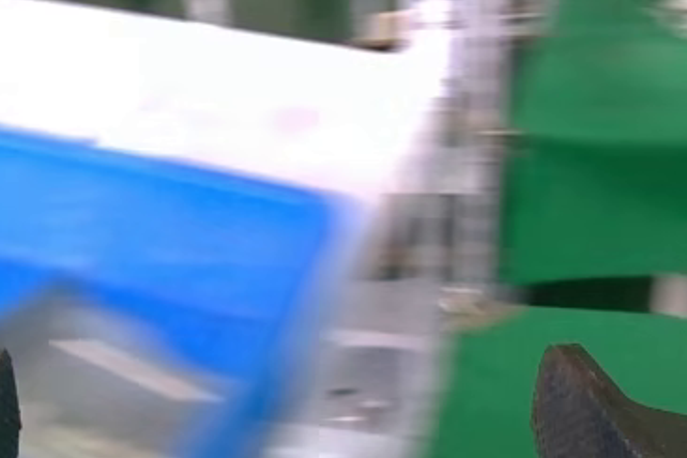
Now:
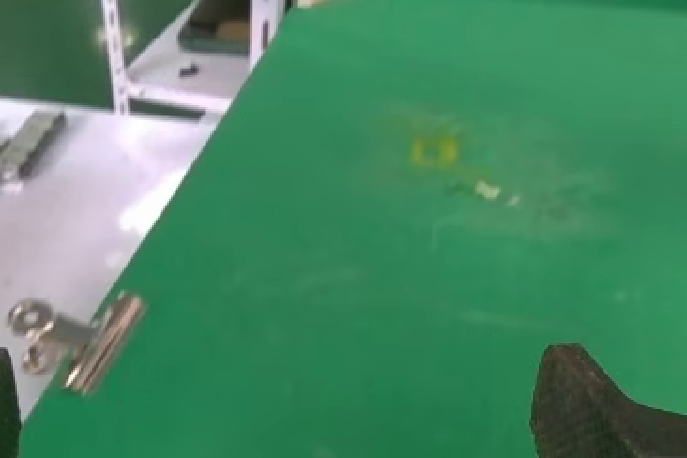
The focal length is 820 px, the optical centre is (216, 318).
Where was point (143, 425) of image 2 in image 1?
out of view
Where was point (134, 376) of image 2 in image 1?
out of view
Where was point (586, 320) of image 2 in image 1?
out of view
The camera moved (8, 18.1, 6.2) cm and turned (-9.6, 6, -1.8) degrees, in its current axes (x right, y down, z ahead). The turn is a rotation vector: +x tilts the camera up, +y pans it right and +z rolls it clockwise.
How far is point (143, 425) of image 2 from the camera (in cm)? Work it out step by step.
Same point in image 1: out of view, so can't triangulate
Depth ~ 39.3 cm
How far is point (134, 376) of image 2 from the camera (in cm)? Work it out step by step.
Same point in image 1: out of view, so can't triangulate
Depth ~ 41.8 cm
